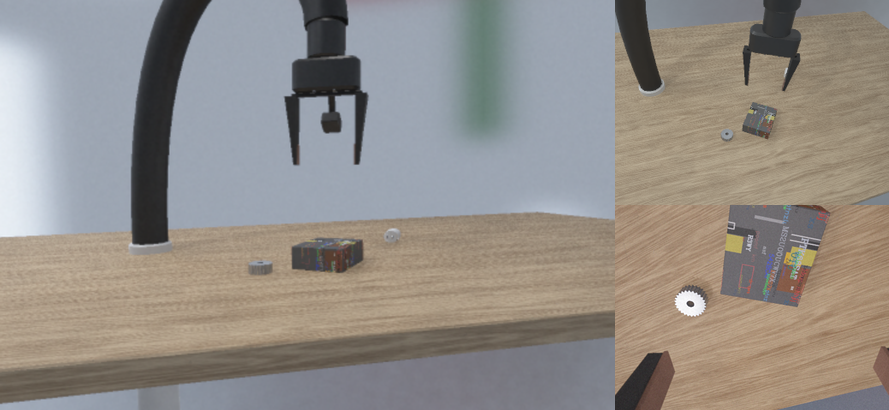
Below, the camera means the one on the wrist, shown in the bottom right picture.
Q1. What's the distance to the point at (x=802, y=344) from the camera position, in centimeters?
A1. 33.2 centimeters

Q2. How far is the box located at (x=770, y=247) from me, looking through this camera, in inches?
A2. 8.2 inches

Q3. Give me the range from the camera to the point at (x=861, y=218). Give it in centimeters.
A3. 22.4 centimeters

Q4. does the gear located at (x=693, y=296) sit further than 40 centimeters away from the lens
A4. no

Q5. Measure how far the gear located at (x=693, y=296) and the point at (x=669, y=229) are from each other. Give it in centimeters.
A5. 8.2 centimeters

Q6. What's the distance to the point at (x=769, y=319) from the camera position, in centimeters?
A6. 30.8 centimeters

